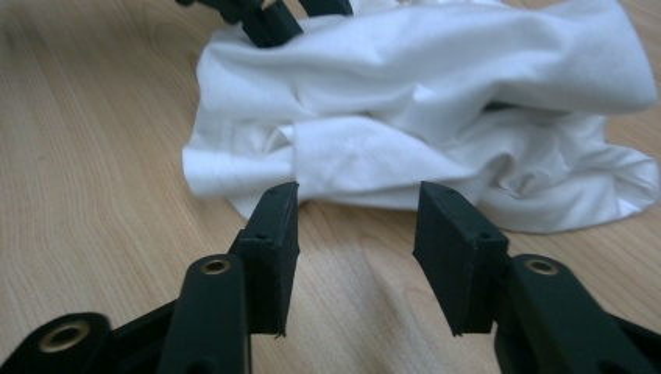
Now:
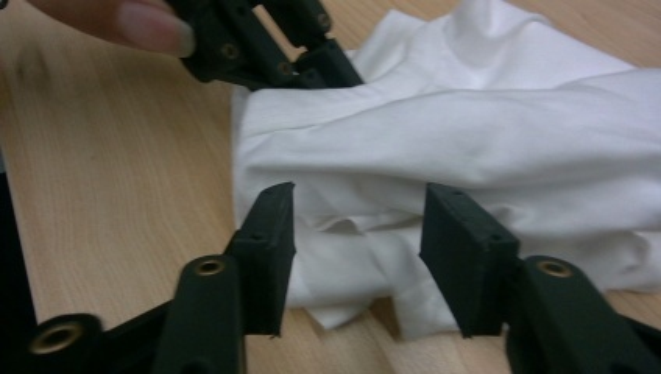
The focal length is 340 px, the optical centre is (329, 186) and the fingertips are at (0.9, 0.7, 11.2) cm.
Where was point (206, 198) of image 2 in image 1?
[159, 190]
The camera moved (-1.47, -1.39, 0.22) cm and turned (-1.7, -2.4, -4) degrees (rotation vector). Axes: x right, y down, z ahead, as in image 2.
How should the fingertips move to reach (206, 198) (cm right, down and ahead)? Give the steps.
Same point in image 1: (159, 190)
Lens distortion: small
Corrected for the turn = (159, 190) rotated by (1.7, 2.4, 4) degrees = (177, 169)
Shift in x = 177 - 206 = -29 px
Pixels from centre = 177 - 329 = -152 px
Depth = (focal length · move right - pixels from centre · move ahead) / shift = (340 · (-1.47) - (-152) · 0.22) / (-29) = (-499.8 - (-33.44)) / (-29) = -466.36 / (-29) = 16.1 cm
Right of the camera = (x - centre x) · depth / focal length = (206 - 329) · 16.1 / 340 = -5.8 cm
Down from the camera = (y - centre y) · depth / focal length = (198 - 186) · 16.1 / 340 = 0.6 cm
Offset = (right, down, depth) - fingertips = (-5.8, 0.6, 16.1) - (0.9, 0.7, 11.2) = (-6.7, -0.1, 4.9) cm
If I closed now, would that point be between the fingertips? no
